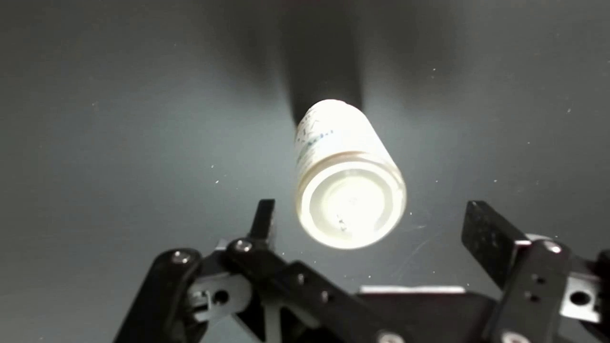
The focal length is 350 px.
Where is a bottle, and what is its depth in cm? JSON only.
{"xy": [350, 191], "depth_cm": 15.3}
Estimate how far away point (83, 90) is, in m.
0.231
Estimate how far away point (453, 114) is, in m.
0.253
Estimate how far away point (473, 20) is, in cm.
22.7
